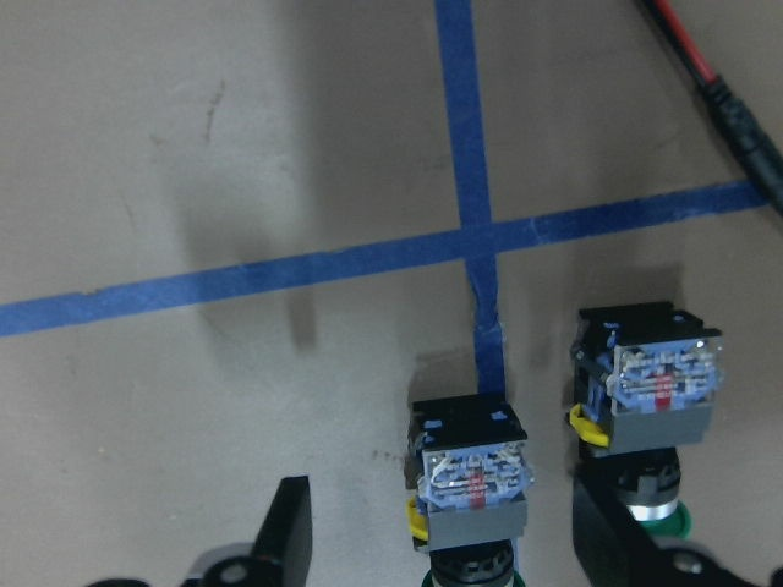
* **the black connector vert. offset from the gripper's centerline, wrist cam:** up by 0.10 m
* **depth at the black connector:** 0.17 m
* **the black connector horizontal side vs hand:** right
